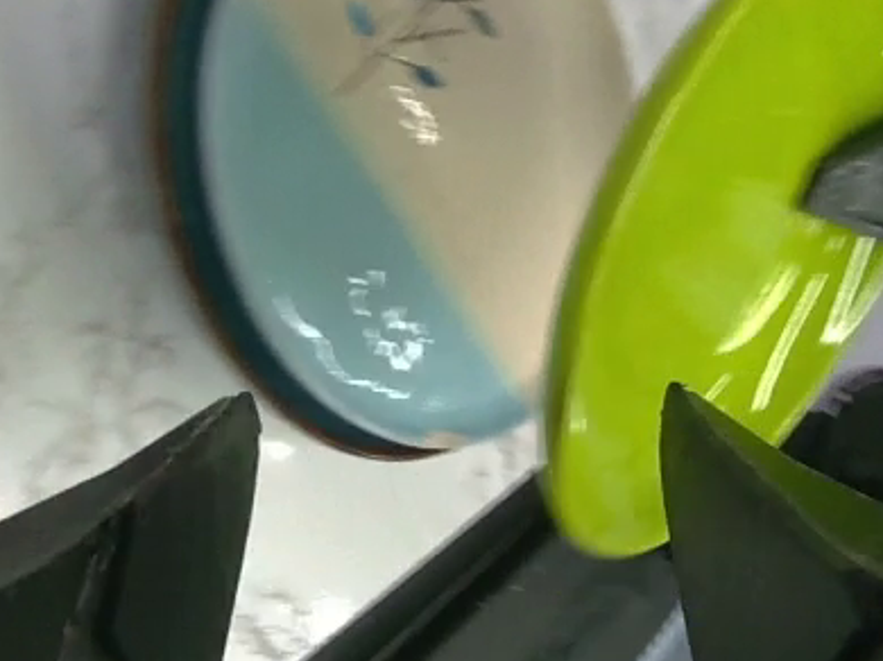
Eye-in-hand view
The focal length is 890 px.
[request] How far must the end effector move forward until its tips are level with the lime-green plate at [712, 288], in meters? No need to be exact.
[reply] Approx. 0.05 m.
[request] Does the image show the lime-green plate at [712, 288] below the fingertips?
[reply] No.
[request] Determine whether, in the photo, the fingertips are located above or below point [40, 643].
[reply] The fingertips appear above point [40, 643] in the photo.
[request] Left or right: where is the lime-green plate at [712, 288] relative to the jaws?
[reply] For the lime-green plate at [712, 288], it's right.
